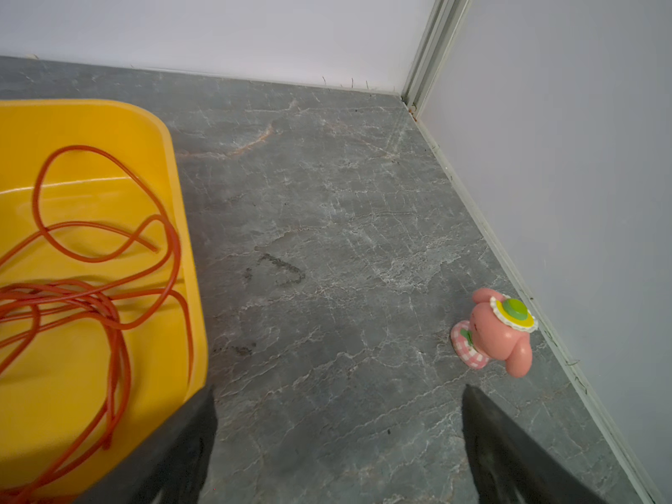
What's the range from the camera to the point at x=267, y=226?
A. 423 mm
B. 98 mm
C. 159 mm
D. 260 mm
D.
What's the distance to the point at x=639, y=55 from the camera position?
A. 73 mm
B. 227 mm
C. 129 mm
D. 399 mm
B.
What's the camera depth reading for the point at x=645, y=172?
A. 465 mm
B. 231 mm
B.
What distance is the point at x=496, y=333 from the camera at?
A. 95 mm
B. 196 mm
B.
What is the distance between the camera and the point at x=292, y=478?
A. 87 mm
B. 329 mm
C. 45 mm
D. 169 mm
D.
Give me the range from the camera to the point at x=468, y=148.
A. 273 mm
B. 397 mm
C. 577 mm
B.
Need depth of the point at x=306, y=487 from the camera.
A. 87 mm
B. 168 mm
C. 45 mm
B.
